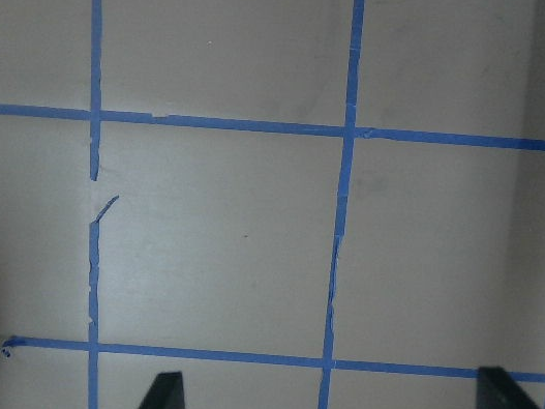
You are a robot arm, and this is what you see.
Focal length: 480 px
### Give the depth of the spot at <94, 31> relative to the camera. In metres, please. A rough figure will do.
0.46 metres

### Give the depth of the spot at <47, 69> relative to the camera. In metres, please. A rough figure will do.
0.47 metres

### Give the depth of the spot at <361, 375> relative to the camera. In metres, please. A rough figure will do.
0.50 metres

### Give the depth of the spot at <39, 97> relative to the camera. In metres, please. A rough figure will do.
0.47 metres

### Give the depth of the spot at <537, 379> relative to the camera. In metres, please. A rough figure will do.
0.49 metres

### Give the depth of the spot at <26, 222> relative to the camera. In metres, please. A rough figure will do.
0.49 metres

